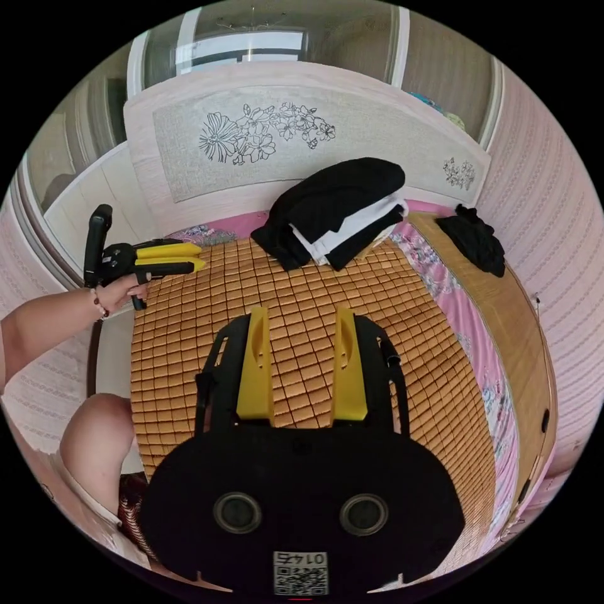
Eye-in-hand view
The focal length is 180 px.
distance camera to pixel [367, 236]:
441mm.
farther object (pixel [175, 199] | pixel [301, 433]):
Pixel [175, 199].
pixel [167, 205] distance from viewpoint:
439mm.
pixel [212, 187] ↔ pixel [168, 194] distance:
158mm.
